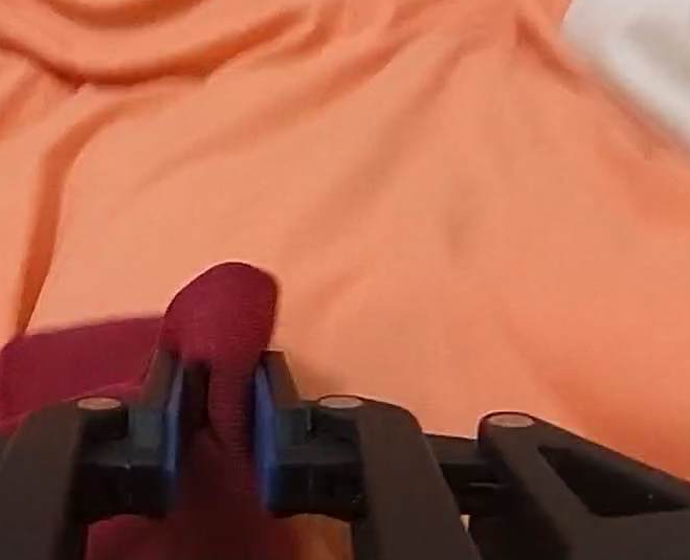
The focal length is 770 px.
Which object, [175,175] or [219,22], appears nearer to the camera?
[175,175]

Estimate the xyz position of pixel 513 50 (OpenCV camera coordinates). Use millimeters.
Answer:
(83, -107, 356)

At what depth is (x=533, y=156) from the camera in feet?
0.856

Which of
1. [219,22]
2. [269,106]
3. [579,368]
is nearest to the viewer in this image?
[579,368]

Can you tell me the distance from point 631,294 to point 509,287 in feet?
0.103

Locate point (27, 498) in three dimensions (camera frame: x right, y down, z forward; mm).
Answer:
(-31, 23, 71)

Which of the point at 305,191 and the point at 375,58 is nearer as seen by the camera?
the point at 305,191

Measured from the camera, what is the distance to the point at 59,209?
344mm

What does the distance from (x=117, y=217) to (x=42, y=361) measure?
11.0 centimetres

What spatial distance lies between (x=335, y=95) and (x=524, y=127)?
116mm

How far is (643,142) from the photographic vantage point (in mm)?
247

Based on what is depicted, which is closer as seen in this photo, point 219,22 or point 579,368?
point 579,368

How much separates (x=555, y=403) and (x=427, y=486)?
90 mm

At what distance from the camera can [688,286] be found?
0.588ft

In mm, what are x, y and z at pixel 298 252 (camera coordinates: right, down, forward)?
(-14, -9, 245)

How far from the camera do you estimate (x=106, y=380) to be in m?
0.201

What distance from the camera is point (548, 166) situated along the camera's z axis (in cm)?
25.2

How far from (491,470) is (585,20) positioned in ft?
0.879

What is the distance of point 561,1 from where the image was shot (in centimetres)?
35.0

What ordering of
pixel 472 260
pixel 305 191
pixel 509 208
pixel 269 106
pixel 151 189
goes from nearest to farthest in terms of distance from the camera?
pixel 472 260 < pixel 509 208 < pixel 305 191 < pixel 151 189 < pixel 269 106

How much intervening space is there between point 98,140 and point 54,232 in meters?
0.087

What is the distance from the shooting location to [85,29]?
539mm

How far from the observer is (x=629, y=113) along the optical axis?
272mm
